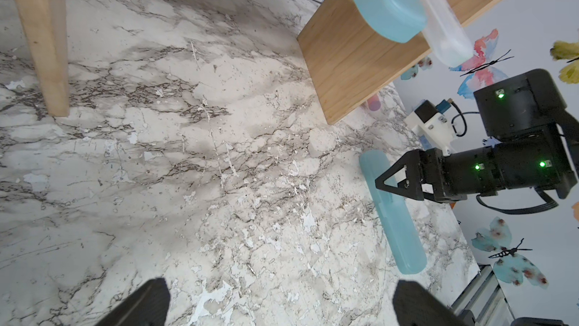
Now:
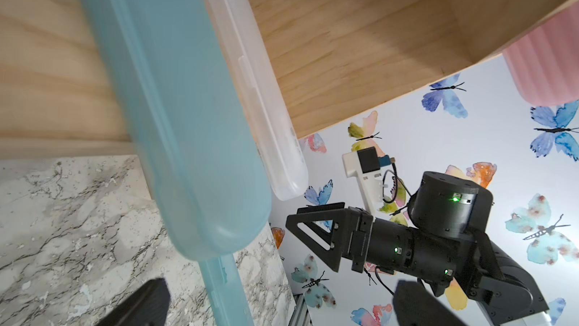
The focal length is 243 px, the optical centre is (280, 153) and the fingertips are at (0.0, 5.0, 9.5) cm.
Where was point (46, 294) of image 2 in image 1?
[277, 156]
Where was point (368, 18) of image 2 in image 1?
out of view
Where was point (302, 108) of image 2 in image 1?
out of view
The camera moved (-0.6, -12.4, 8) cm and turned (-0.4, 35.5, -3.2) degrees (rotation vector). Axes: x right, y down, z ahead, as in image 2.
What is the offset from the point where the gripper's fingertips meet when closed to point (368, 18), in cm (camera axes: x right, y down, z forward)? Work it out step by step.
Same point in image 1: out of view, so can't triangulate
Depth ≈ 25.6 cm
Right of the camera ≈ 9.2 cm
Down from the camera ≈ -13.3 cm
Offset = (right, down, depth) - fingertips = (9.2, -13.3, 25.6) - (0.0, 5.0, 9.5) = (9.2, -18.3, 16.1) cm
Would the fingertips close on that exact spot? no
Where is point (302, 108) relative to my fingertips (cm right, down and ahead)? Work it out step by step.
Same point in image 1: out of view, so can't triangulate
Depth ≈ 28.0 cm
Right of the camera ≈ 2.5 cm
Down from the camera ≈ -4.9 cm
Offset = (right, down, depth) - fingertips = (2.5, -4.9, 28.0) - (0.0, 5.0, 9.5) = (2.5, -9.9, 18.5) cm
Would the fingertips close on that exact spot? no
